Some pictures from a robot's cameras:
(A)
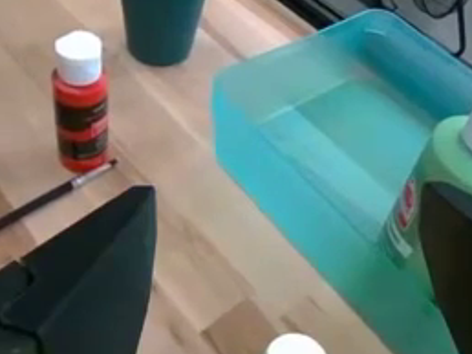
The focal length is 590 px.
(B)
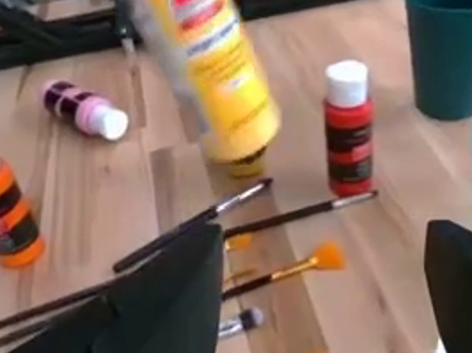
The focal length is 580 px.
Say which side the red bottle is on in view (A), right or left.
left

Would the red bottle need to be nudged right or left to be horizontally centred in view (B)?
left

